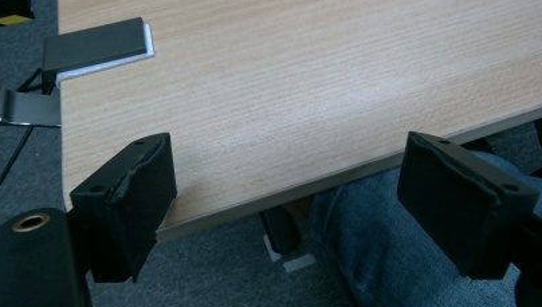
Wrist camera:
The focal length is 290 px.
Need the closer of the spot at pixel x=207, y=176 and the spot at pixel x=493, y=211 to the camera. the spot at pixel x=493, y=211
Estimate, in the real 3D scene, the distance from the spot at pixel x=187, y=191 to the spot at pixel x=498, y=188. (in cm) 9.0 cm
Next: depth of the spot at pixel x=187, y=191 minus depth of the spot at pixel x=117, y=162. (in cm) 2.8 cm
